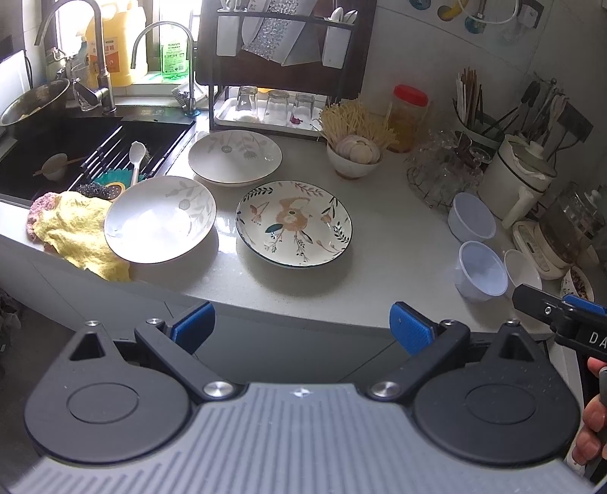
Does the spot at (x=305, y=173) or the sink at pixel (x=76, y=152) sit farther from the camera?
the sink at pixel (x=76, y=152)
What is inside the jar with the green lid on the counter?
The jar's lid is red, not green, and its contents look orange-brown.
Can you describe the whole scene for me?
This is a kitchen counter with a dark sink on the left and patterned dishes set out near the middle. Glasses, small bowls, utensils and a white pitcher-like container stand toward the back and right. The gripper's dark jaws with blue pads are in the foreground, and part of a hand shows at the right edge.
At what distance from the camera does the dish rack at pixel (x=288, y=18) appear?
16.7 inches
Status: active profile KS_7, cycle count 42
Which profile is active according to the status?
KS_7
The white leaf-pattern plate at pixel (x=158, y=219) — depth?
16.8 inches
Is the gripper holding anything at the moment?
No, its jaws are open and nothing is between them.
Please report the distance between the lens and the spot at (x=325, y=196).
19.4 inches
